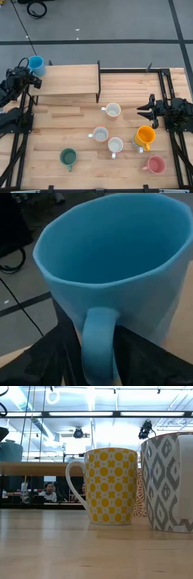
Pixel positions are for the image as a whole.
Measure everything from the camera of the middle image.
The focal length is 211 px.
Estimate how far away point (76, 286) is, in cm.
10.1
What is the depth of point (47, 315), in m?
1.571
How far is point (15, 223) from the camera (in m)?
2.251
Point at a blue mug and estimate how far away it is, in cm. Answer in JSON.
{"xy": [117, 265], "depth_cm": 17.2}
